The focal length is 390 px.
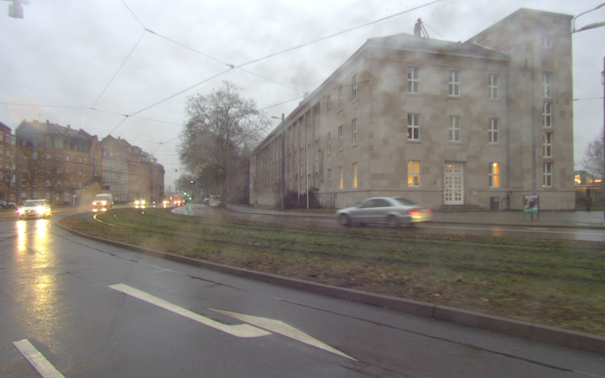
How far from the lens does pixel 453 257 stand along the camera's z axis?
906 cm

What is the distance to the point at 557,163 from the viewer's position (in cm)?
3134

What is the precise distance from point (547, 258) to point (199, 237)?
35.1 ft

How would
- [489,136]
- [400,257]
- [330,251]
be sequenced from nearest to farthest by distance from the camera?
[400,257] < [330,251] < [489,136]

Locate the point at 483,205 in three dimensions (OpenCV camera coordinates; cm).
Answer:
(1432, 125, 3121)

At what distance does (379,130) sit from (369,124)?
875mm

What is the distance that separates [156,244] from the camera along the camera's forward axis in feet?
38.5

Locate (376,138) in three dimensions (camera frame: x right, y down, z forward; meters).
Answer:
(5.49, -3.60, 29.07)

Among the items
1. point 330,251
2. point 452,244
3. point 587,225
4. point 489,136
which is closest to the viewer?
point 330,251

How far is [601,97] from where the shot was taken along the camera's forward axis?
2231cm

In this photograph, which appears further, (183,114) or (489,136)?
(183,114)

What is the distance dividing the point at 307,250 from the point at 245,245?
2.12 meters

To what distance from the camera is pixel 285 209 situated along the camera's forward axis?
3729cm

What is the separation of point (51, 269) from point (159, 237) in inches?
235

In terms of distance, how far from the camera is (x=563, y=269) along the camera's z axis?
706cm

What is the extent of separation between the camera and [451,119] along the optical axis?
31893 mm

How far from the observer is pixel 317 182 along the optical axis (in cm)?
4362

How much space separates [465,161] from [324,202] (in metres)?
14.1

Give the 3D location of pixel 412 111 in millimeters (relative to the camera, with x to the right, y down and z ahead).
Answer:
(8358, -5747, 29895)

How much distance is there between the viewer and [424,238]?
44.5 feet

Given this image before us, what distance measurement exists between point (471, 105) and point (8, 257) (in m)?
31.0

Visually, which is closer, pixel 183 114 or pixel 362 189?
pixel 362 189

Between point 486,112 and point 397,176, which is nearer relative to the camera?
point 397,176
